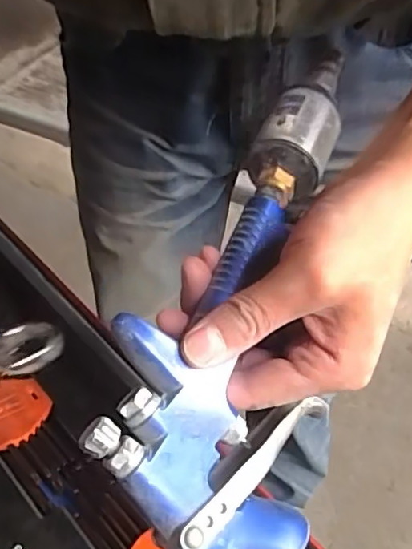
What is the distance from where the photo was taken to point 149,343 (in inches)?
8.92

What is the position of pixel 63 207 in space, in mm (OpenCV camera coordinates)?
(-449, -180, 1917)

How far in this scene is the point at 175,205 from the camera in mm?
585

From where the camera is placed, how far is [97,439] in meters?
0.20

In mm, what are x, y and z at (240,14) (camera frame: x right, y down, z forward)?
(16, -115, 310)

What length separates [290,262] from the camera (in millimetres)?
227

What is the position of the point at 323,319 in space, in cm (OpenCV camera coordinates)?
(4.8, 2.1, 23.7)

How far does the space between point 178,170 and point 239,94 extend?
0.08 m

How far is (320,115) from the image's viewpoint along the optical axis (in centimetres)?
31.1

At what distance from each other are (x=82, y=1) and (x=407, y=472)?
41.51 inches

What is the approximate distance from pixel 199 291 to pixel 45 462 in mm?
189

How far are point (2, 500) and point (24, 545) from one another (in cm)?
3.7

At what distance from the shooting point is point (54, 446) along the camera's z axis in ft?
1.23

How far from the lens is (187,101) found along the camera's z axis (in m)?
0.51

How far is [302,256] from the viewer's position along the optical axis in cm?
22.5

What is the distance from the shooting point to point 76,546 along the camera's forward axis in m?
0.32
